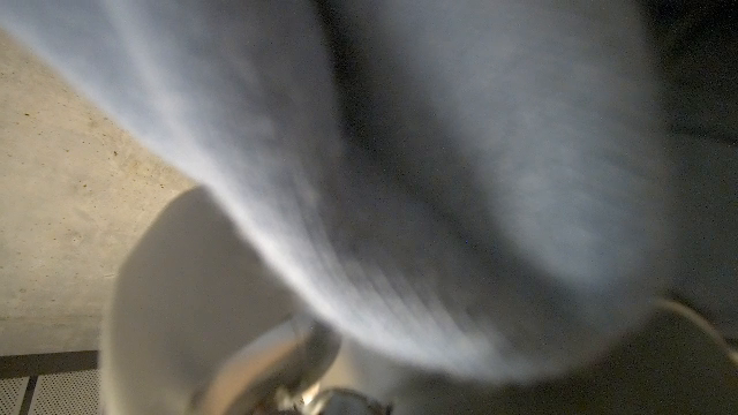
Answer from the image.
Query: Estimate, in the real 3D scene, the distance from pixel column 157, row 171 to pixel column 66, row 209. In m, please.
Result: 0.260
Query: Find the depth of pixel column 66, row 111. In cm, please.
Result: 67.2
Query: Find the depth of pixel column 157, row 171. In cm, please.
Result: 85.7
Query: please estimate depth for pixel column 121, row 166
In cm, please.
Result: 79.9
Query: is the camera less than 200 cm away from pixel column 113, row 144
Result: yes
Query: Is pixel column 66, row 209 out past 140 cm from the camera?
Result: no
